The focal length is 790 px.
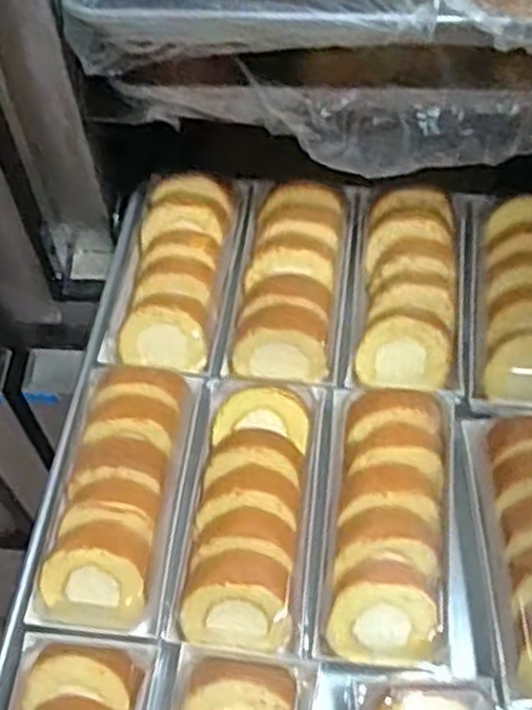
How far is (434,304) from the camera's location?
1.942 feet

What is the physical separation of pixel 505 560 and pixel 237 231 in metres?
0.331

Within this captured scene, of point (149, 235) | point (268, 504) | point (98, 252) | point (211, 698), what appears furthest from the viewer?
point (98, 252)

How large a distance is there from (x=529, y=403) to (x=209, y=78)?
1.017ft

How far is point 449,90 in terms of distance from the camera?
0.546 metres

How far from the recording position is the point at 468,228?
0.643 metres

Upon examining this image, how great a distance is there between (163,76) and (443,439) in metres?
0.307

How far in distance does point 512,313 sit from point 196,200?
260 millimetres

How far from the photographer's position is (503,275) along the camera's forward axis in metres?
0.597

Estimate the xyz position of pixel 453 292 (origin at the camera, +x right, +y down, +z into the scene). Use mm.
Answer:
(138, -44, 596)

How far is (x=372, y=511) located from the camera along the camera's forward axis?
488mm

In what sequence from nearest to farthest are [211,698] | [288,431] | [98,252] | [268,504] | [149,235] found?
[211,698]
[268,504]
[288,431]
[149,235]
[98,252]

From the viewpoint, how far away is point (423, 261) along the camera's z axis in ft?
1.978

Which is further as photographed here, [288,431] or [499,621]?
[288,431]

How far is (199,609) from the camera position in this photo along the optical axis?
467mm

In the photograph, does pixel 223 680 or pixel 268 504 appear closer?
pixel 223 680

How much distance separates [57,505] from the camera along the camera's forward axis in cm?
51.8

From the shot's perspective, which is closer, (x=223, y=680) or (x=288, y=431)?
(x=223, y=680)

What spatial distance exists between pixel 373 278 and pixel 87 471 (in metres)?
0.263

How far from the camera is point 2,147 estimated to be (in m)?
0.567

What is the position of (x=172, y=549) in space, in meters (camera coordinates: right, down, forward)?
(-0.062, 0.130, 0.517)

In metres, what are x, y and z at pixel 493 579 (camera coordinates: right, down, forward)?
(0.141, 0.139, 0.480)

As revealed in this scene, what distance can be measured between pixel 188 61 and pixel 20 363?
29.7 centimetres
